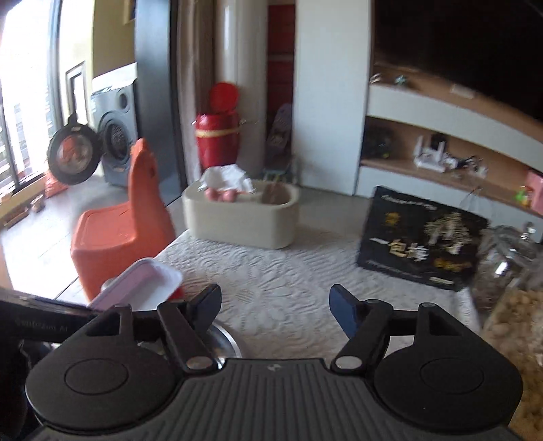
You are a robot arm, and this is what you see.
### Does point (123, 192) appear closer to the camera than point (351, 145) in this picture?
No

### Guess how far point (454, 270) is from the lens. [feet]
1.3

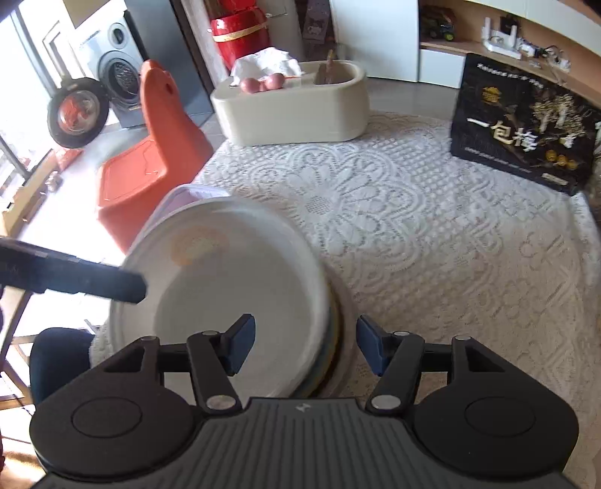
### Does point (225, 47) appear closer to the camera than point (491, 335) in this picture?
No

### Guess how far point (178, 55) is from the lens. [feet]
3.6

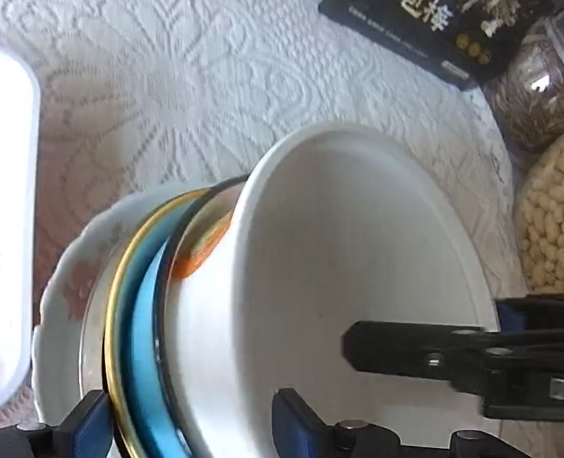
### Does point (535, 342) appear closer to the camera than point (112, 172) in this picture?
Yes

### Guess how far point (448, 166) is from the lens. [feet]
1.7

